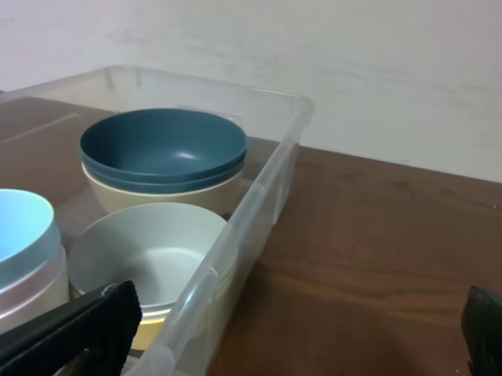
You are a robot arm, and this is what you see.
Measure the gap from the fingertips to the white bowl located at (213, 197). [mm]
=> 246
How far ahead of the fingertips is the blue cup located at (12, 233), measured along the gripper's pointing direction? [mm]
=> 108
does the gripper need to shift right to line up with the blue cup located at (12, 233)
Reply YES or NO.
=> NO
